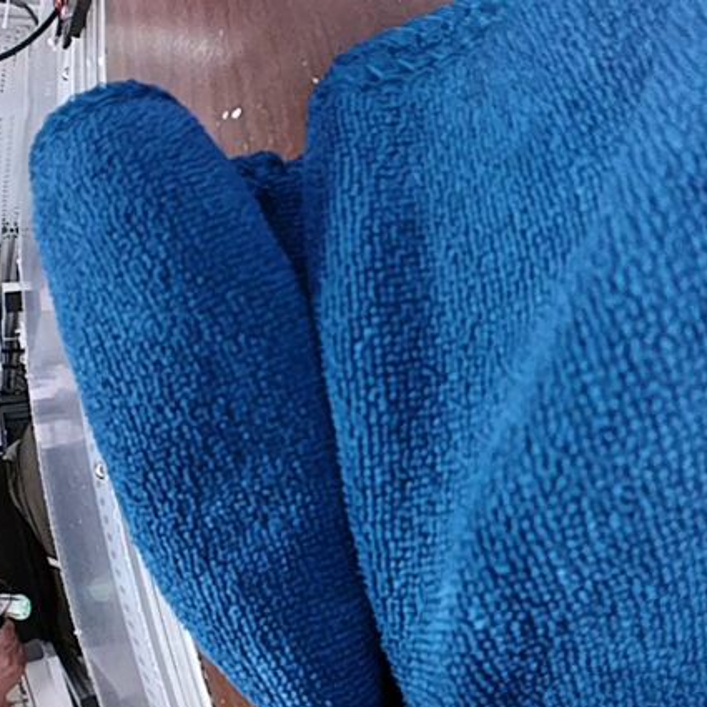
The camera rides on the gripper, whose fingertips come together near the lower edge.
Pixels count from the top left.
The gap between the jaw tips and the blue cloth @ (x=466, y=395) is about 6.2 centimetres.
